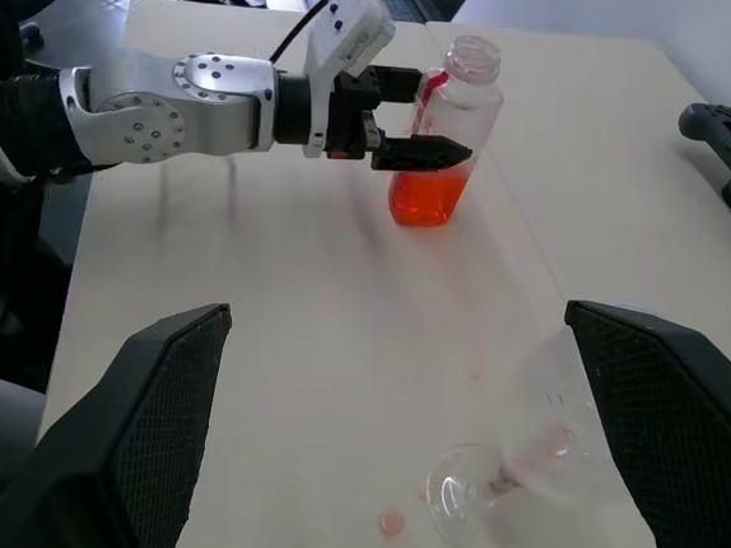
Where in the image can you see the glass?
(521, 475)

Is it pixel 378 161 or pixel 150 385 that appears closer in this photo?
pixel 150 385

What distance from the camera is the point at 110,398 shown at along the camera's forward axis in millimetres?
64

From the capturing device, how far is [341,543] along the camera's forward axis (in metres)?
0.285

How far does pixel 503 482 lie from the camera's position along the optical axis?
324 mm

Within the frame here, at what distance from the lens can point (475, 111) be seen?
1.189 ft

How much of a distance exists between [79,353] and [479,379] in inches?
10.84

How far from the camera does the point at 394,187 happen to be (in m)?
0.435

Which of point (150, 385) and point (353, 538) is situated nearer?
point (150, 385)

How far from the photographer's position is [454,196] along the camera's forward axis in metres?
0.435

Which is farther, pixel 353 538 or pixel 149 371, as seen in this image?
pixel 353 538

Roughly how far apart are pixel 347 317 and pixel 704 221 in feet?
1.371

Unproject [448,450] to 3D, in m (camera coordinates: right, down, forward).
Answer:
(0.055, 0.116, 0.330)

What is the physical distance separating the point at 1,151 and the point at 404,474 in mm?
321

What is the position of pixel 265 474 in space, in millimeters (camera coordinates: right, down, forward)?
(-60, 121, 299)

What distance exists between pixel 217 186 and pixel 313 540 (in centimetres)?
29.3

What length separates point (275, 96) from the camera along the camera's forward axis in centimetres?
34.1

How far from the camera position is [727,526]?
0.062 meters
